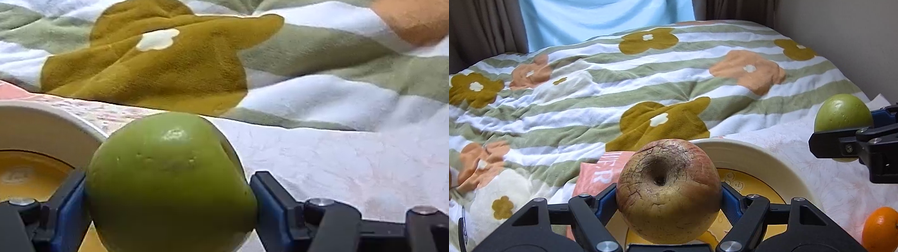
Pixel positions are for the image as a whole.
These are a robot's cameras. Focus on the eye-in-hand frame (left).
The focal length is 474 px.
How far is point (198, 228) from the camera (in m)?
0.12
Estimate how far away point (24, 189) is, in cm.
25.8
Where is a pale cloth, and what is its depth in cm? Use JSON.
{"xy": [447, 180], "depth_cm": 23.9}
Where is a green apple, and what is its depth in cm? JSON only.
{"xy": [170, 191], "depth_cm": 11.4}
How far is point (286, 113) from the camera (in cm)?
50.2
